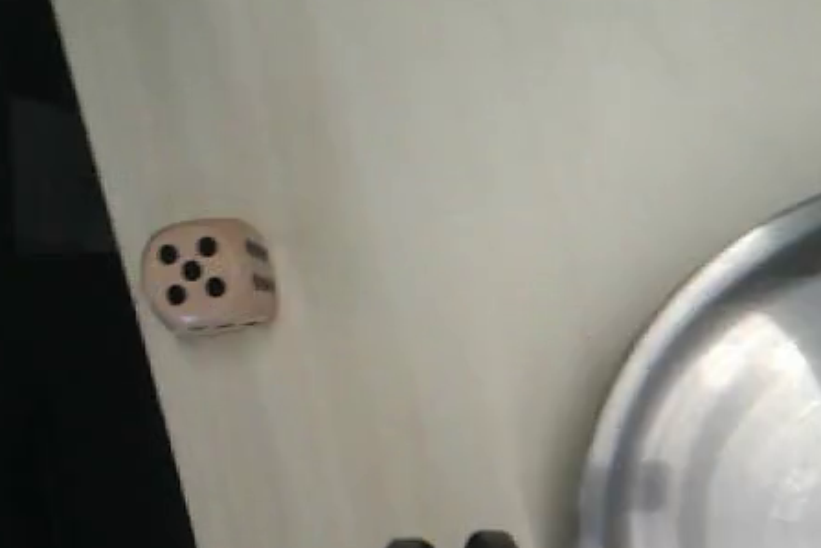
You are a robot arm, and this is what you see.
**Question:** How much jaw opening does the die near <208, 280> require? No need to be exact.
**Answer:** Approx. 4cm.

